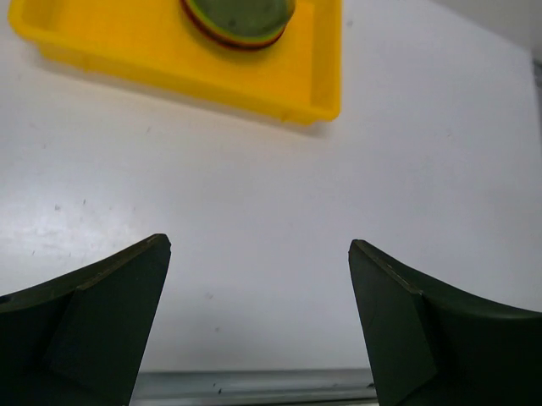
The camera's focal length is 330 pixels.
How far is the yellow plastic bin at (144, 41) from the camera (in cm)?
41.2
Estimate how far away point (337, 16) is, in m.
0.484
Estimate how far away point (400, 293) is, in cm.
9.0
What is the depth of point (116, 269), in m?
0.101
